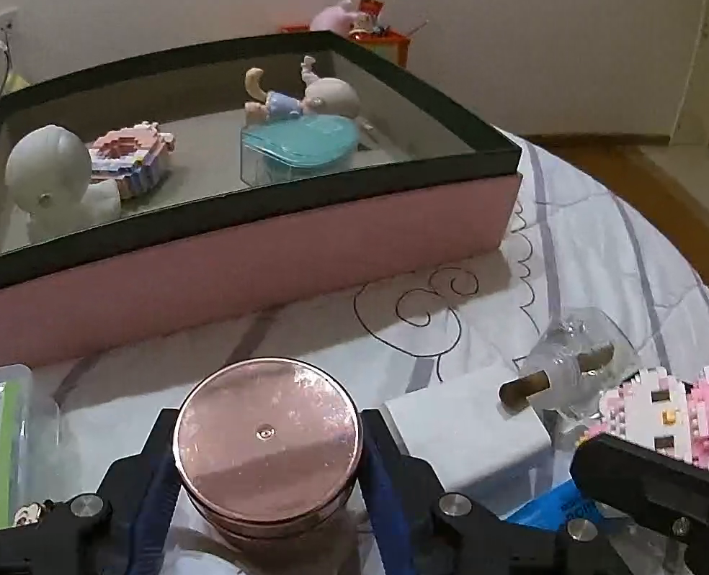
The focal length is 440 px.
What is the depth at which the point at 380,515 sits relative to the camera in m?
0.086

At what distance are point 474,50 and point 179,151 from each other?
1556 mm

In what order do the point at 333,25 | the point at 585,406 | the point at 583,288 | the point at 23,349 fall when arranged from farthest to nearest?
the point at 333,25 > the point at 583,288 > the point at 585,406 > the point at 23,349

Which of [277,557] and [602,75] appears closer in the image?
[277,557]

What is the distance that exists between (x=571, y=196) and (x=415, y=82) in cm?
12.6

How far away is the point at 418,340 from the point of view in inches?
7.05

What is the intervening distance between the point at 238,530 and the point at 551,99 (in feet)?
7.085

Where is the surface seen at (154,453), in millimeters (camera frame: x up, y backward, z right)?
(-37, -87, -43)

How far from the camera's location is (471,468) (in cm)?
12.4

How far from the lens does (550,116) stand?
1860 mm

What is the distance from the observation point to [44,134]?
0.154m

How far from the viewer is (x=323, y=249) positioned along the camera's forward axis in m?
0.175

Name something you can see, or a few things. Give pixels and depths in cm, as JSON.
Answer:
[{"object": "pink box", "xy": [220, 257], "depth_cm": 15.6}, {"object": "copper jar", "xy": [266, 445], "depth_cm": 9.3}]

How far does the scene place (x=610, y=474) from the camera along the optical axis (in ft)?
0.316

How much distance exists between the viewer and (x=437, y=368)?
171 millimetres

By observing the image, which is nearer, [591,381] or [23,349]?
[23,349]

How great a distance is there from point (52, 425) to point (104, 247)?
2.82 inches

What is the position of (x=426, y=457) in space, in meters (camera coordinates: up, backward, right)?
(-0.050, -0.126, 0.023)
